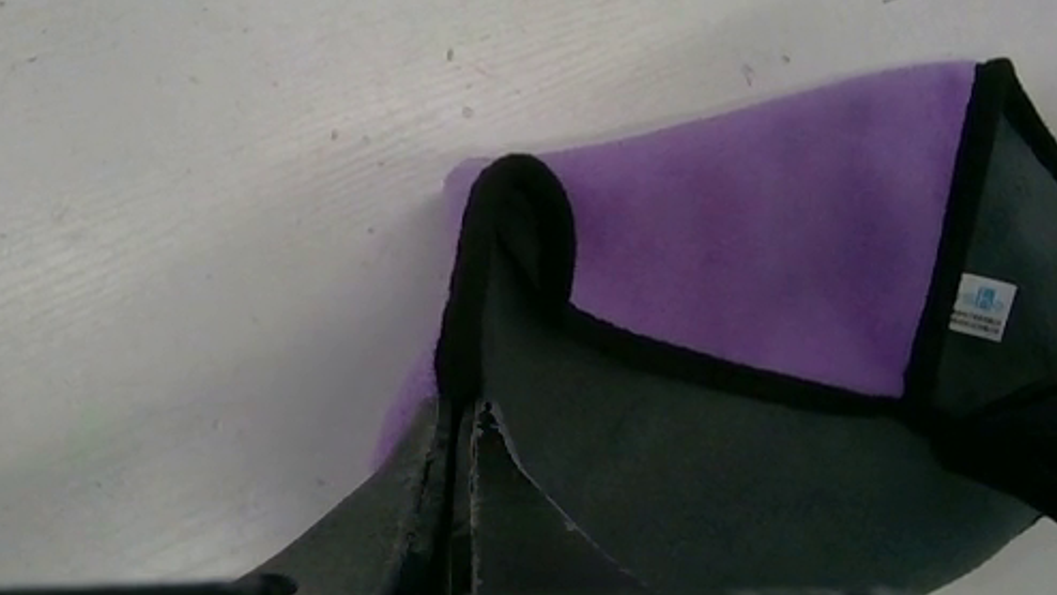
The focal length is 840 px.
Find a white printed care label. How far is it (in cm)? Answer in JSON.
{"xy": [983, 302], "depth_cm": 28.7}
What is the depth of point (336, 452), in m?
0.258
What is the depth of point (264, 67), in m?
0.251
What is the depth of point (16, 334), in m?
0.239
